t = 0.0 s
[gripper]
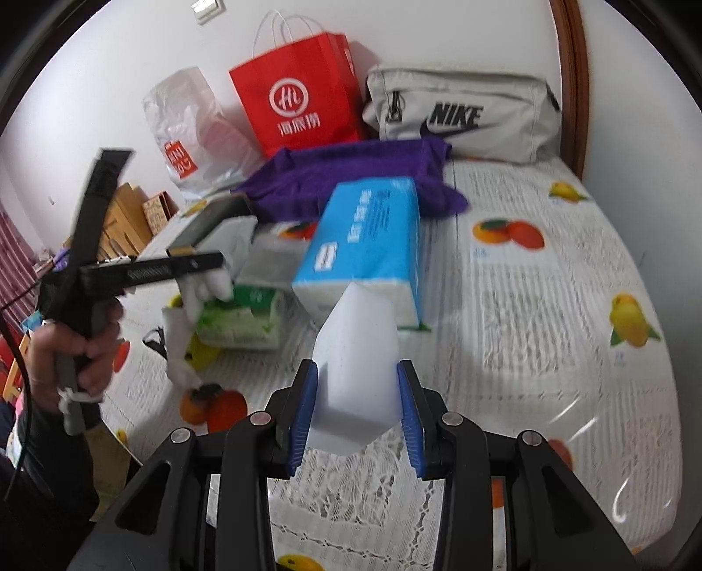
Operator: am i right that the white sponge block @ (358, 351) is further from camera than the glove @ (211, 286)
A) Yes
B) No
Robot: B
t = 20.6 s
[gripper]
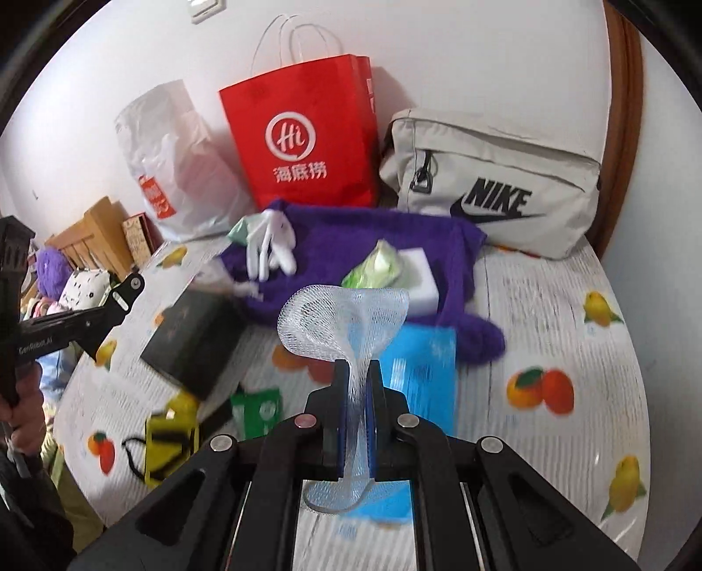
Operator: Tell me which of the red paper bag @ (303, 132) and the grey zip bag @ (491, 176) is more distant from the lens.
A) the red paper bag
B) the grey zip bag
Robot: A
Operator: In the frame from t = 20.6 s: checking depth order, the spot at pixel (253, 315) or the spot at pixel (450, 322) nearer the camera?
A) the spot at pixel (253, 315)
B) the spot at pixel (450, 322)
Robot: B
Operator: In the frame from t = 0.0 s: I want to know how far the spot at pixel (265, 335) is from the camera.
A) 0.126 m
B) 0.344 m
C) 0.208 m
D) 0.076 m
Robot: C
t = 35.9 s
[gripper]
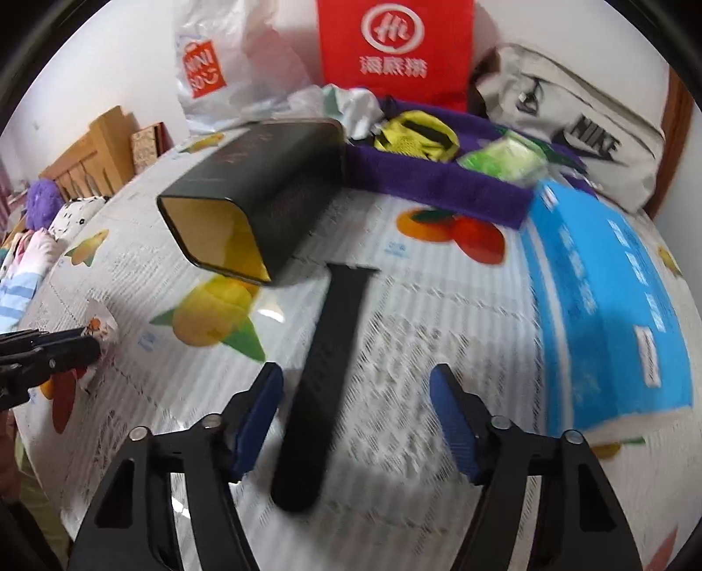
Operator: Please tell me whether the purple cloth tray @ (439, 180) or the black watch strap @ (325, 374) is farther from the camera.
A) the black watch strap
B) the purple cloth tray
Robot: B
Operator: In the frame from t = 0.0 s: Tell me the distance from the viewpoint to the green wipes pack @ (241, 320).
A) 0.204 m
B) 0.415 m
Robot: A
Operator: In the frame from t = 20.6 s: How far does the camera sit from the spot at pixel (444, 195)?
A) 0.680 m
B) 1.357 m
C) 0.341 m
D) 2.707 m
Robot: C
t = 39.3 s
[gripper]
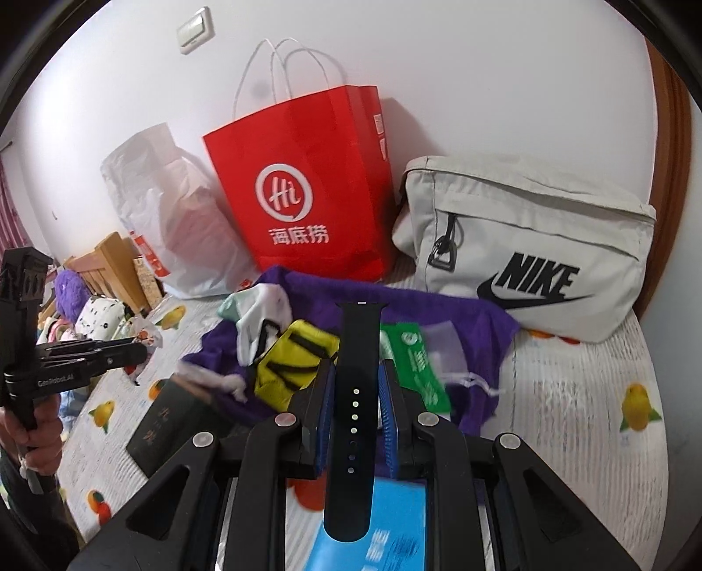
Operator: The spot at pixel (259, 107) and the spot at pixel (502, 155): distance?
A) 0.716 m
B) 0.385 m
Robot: B
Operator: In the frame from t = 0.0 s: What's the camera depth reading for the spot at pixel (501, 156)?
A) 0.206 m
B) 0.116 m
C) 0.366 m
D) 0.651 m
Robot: C
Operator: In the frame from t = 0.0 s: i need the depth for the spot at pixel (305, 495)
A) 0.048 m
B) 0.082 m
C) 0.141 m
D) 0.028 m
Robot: C
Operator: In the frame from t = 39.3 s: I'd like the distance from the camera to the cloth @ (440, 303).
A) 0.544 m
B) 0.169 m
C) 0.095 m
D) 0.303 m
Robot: D
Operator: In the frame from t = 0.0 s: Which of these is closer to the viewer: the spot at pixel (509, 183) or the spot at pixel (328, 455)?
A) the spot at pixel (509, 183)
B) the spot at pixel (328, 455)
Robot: B
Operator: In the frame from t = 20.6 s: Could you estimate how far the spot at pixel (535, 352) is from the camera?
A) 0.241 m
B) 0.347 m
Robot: A
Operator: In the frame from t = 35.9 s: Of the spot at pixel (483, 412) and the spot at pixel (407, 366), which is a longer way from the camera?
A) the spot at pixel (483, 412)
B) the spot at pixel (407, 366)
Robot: B
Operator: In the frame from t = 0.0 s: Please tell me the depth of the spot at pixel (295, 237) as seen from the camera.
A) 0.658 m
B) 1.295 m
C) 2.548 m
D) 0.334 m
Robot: D
